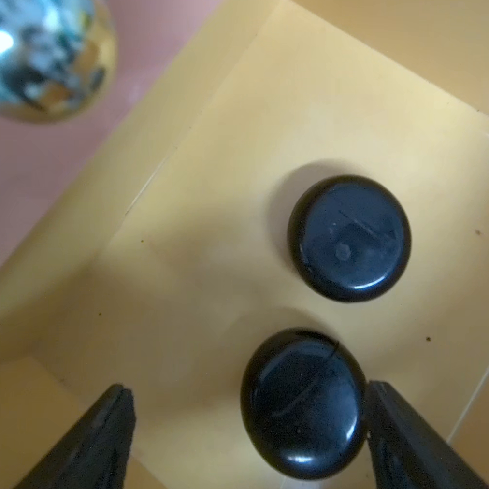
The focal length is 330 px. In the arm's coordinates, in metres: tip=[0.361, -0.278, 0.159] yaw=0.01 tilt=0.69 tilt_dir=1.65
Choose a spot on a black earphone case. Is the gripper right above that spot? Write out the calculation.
Black earphone case: pixel (305, 406)
Spot straight below the gripper: (253, 372)
Gap right in the picture ~ 0.019 m
Gap up in the picture ~ -0.010 m
Picture right, in the arm's axes = (cos(yaw), sin(yaw)) = (cos(0.01), sin(0.01)) = (1.000, 0.010)
Picture up, in the arm's axes = (-sin(yaw), cos(yaw)) = (-0.010, 1.000)
Move = gap right * picture right + gap up * picture up = 0.019 * (1.000, 0.010) + (-0.010) * (-0.010, 1.000) = (0.019, -0.010) m
Target = tip + move = (0.361, -0.278) + (0.019, -0.010) = (0.380, -0.288) m
Length of the move = sqrt(0.019**2 + (-0.010)**2) = 0.021 m
Lined up (within 0.02 m)? 0.021 >= 0.02, so no
